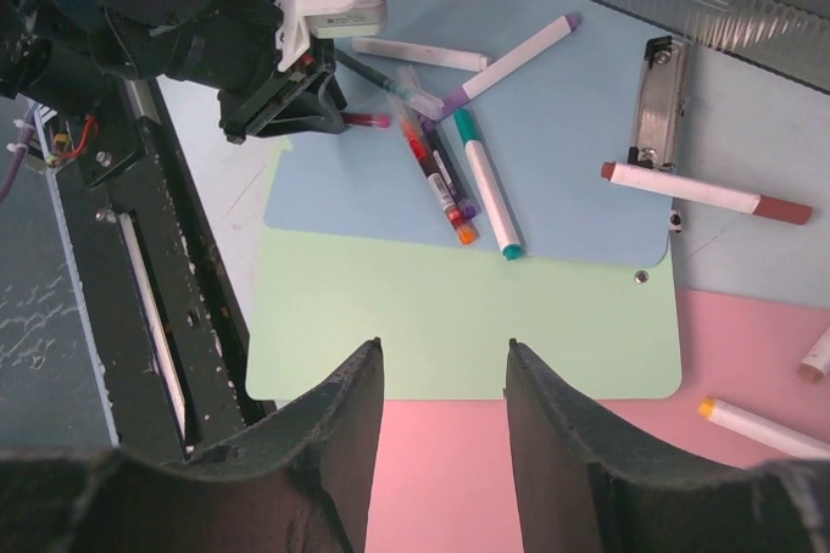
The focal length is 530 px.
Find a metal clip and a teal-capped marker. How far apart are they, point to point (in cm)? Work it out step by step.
Metal clip: at (662, 85), depth ≈ 33.9 cm
Teal-capped marker: at (507, 238), depth ≈ 34.3 cm
Gap in the image plane ≈ 14.1 cm
Depth gap = 34.3 − 33.9 = 0.4 cm
Distance = √(gap in the image plane² + depth gap²) = √(14.1² + 0.4²) = 14.1 cm
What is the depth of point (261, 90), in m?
0.317
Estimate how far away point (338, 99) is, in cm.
40.1
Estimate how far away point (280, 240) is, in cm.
42.2
